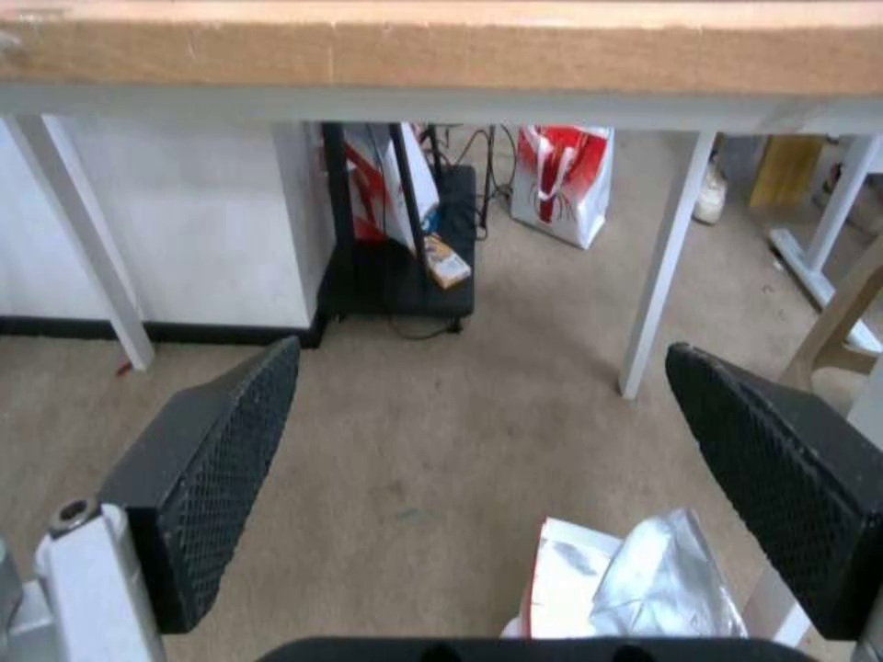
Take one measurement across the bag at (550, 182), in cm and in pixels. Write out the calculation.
True size ≈ 32.6 cm
Endpoints: (513, 179), (609, 189)
Size in the image = √((609 − 513)² + (189 − 179)²) = 97 px
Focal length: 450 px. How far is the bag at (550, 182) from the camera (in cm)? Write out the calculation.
Depth = focal length × true size ÷ size in the image = 450 × 32.6 ÷ 97 = 151.2 cm
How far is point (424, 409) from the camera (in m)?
1.06
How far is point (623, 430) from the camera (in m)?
1.02
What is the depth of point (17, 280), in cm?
111.9
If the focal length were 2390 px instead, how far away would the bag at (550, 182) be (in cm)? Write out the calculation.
Depth = focal length × true size ÷ size in the image = 2390 × 32.6 ÷ 97 = 803.2 cm
